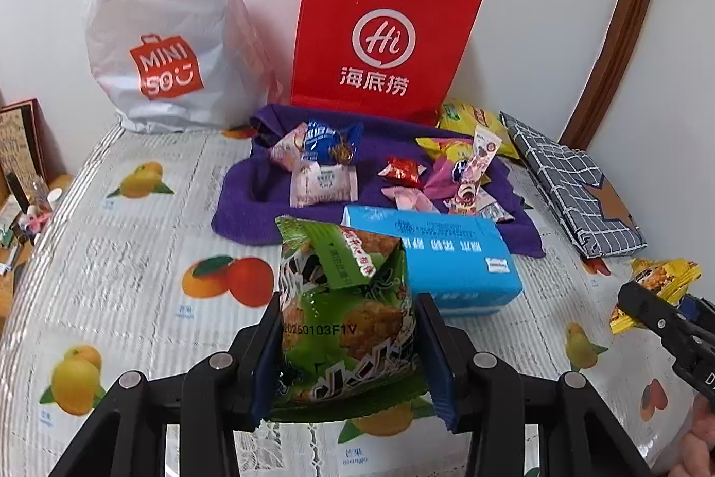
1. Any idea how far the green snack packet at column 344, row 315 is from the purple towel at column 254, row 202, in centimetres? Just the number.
21.7
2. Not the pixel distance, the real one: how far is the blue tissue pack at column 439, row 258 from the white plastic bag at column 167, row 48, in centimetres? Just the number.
38.1
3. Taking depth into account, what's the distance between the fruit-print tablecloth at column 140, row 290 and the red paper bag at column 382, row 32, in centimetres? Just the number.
40.5
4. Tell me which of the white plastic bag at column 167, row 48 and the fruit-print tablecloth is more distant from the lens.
white plastic bag
